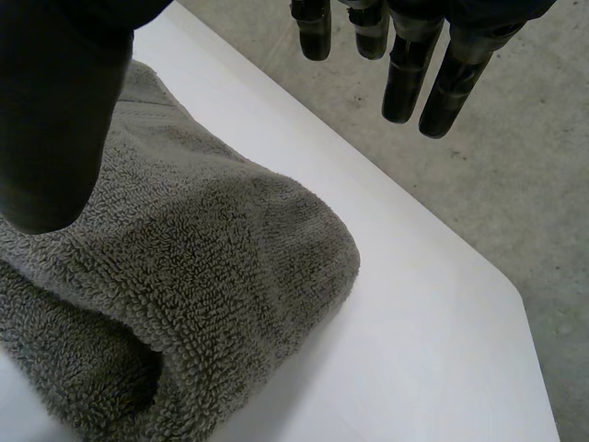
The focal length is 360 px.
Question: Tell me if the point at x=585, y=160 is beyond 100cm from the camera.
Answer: Nope.

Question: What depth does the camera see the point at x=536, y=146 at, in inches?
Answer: Approximately 23.0in.

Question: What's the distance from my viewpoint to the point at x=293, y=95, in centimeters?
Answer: The point at x=293, y=95 sits about 74.9cm away.

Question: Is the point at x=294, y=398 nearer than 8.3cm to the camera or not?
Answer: Nope.

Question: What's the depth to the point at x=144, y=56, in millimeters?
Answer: Maybe 447mm.

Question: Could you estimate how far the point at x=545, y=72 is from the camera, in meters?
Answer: Depth: 0.558m.

